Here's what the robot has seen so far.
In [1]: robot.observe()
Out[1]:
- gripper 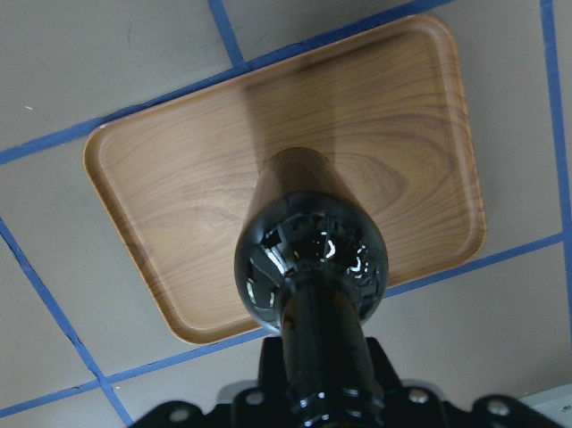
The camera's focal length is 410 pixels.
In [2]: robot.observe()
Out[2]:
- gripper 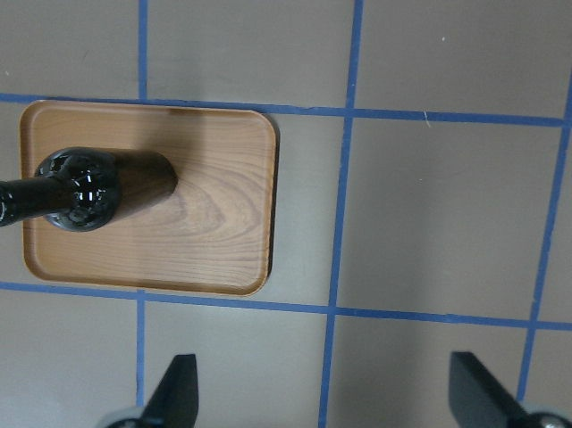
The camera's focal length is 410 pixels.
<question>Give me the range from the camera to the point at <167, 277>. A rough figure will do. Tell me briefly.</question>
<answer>In this image, the depth of the point at <167, 277> is roughly 51 cm.</answer>
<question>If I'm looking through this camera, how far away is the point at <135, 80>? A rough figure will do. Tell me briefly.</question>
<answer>The point at <135, 80> appears at a camera distance of 48 cm.</answer>
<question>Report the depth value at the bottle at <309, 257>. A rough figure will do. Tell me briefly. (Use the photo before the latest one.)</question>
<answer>Measured from the camera, the bottle at <309, 257> is 17 cm away.</answer>
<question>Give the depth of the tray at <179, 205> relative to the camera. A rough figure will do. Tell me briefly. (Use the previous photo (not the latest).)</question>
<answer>Relative to the camera, the tray at <179, 205> sits at a depth of 36 cm.</answer>
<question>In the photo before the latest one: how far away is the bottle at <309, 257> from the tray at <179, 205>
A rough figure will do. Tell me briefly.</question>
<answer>The 3D distance between the tray at <179, 205> and the bottle at <309, 257> comes to 21 cm.</answer>
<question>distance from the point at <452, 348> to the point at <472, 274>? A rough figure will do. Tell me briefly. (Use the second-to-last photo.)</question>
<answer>A string stretched from the point at <452, 348> to the point at <472, 274> would measure 9 cm.</answer>
